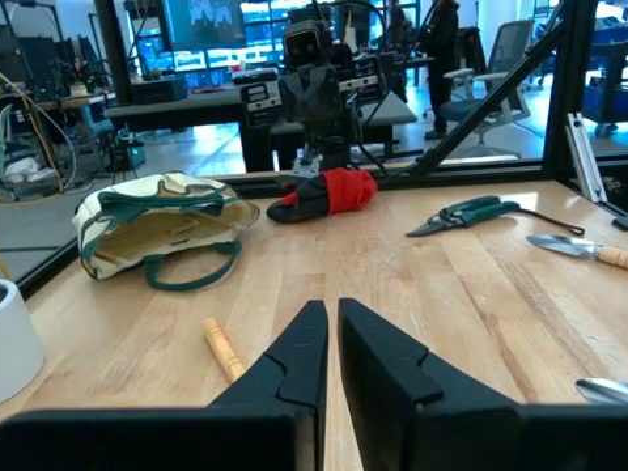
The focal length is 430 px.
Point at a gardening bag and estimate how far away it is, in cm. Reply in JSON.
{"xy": [160, 215], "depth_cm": 52.9}
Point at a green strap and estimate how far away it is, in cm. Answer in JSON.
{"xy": [229, 247], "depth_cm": 55.5}
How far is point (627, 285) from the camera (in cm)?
39.5
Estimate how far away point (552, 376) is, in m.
0.303
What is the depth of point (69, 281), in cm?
52.0
